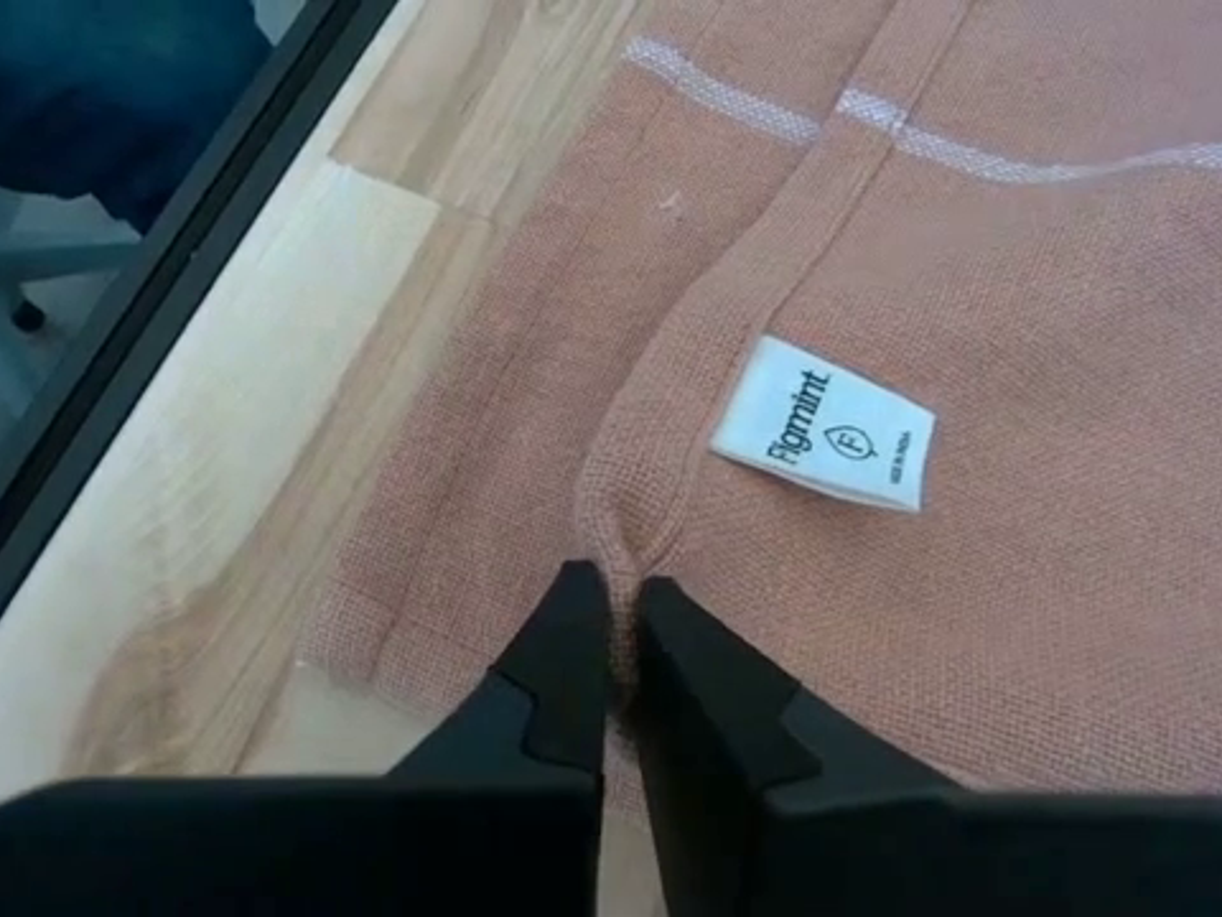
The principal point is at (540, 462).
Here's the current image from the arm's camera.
Operator: Give the white label's coordinates in the camera frame, in cm, with axes x right, y down, z forward.
Robot: (4.7, -0.6, 13.8)
